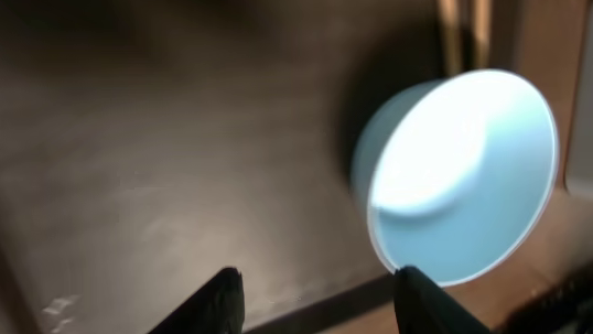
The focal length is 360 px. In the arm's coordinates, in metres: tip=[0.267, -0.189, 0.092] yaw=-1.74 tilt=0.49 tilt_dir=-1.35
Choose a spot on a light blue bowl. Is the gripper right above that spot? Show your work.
Light blue bowl: at (451, 238)
Spot straight below the gripper: (224, 173)
Error right in the image ~ 0.133 m
Error up in the image ~ -0.052 m
Image right, in the arm's axes = (cos(yaw), sin(yaw)) = (cos(-1.74), sin(-1.74)) = (-0.168, -0.986)
Image up, in the arm's axes = (-sin(yaw), cos(yaw)) = (0.986, -0.168)
Move = error right * image right + error up * image up = 0.133 * (-0.168, -0.986) + (-0.052) * (0.986, -0.168) = (-0.074, -0.122) m
New position = tip + move = (0.267, -0.189) + (-0.074, -0.122) = (0.193, -0.311) m
Distance to move = sqrt((-0.074)**2 + (-0.122)**2) = 0.143 m
Lined up (within 0.02 m)? 0.143 >= 0.02, so no
